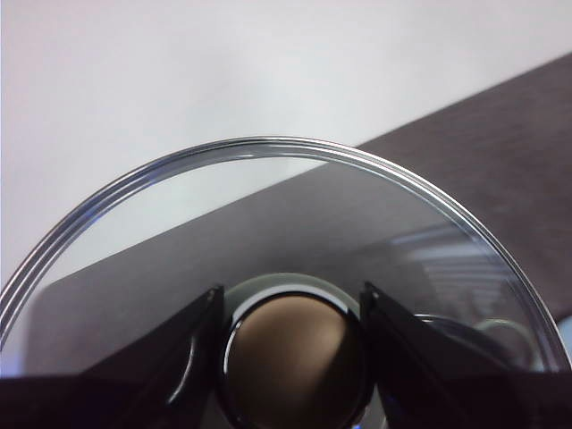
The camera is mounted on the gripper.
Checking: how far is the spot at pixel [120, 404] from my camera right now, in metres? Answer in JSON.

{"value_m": 0.069}

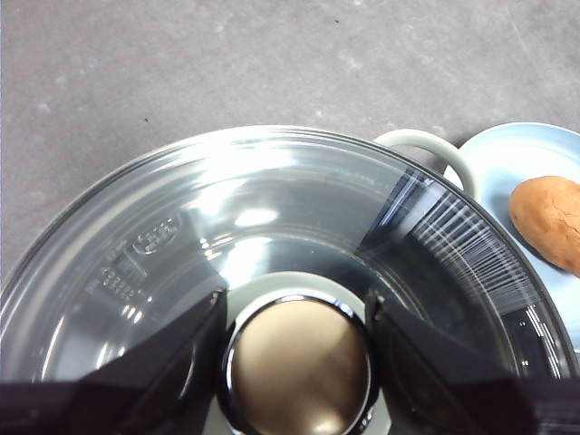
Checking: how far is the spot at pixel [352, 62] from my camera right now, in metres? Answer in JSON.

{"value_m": 0.417}

